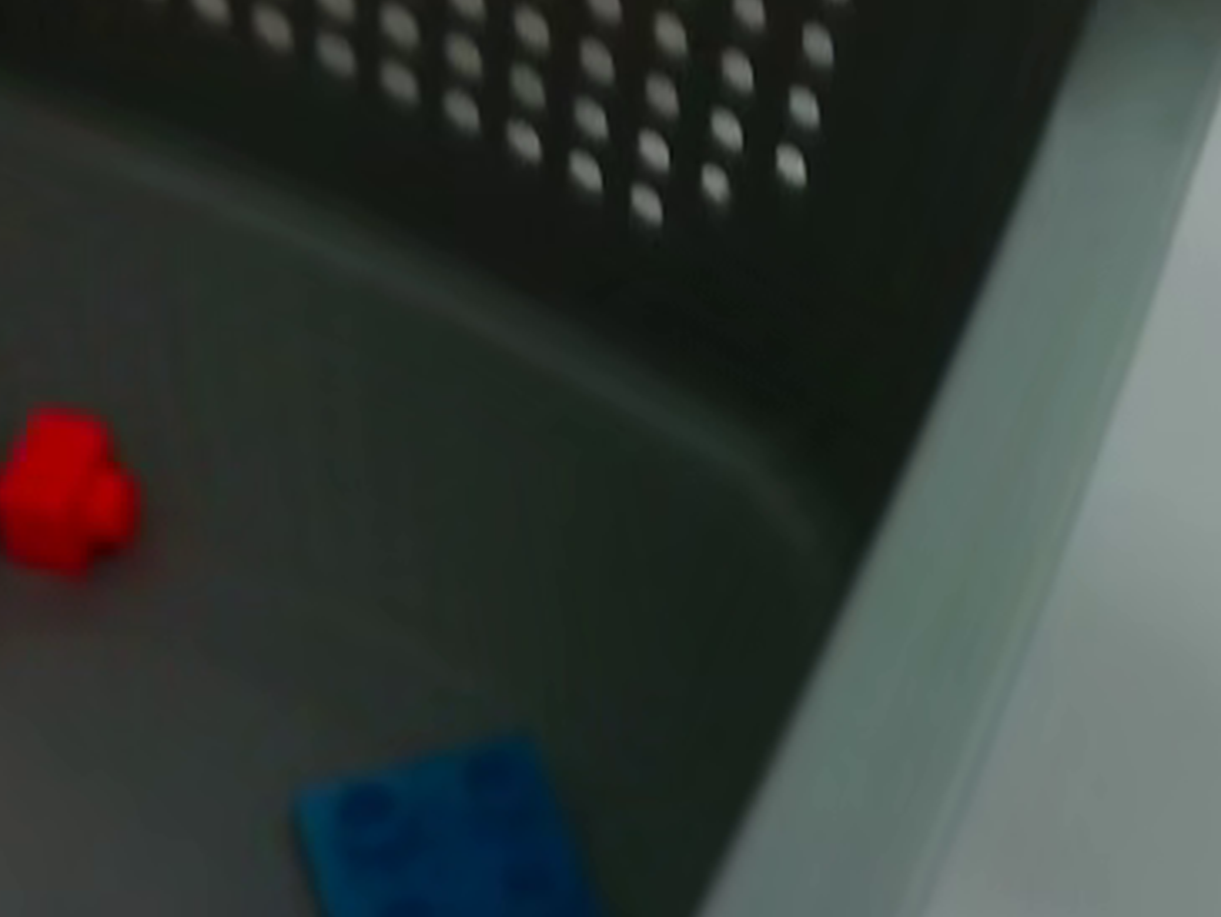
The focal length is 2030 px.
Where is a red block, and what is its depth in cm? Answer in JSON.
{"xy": [65, 483], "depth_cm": 27.4}
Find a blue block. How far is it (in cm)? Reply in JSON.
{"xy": [453, 878], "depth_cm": 26.0}
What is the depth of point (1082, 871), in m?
0.287
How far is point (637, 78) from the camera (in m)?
0.272
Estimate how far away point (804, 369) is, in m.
0.294
